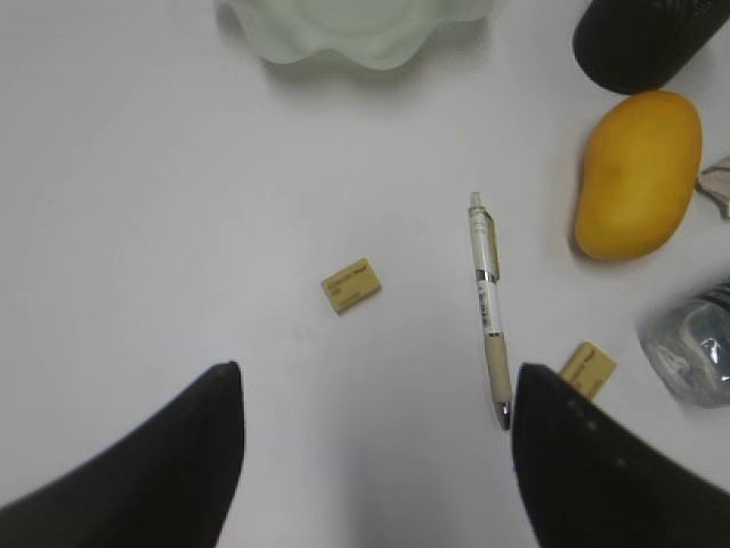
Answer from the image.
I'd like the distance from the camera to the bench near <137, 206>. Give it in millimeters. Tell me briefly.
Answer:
The bench near <137, 206> is at a depth of 359 mm.
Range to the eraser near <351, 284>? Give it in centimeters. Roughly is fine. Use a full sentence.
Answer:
Measured from the camera, the eraser near <351, 284> is 34 cm away.
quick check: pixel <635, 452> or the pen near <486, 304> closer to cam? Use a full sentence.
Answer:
In the depth comparison of pixel <635, 452> and the pen near <486, 304>, the closer one is pixel <635, 452>.
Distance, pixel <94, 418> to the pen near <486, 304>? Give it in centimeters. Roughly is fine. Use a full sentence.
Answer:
The real-world distance between pixel <94, 418> and the pen near <486, 304> is approximately 24 cm.
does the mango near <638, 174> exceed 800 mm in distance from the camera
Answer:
no
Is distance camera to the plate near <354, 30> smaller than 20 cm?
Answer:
no
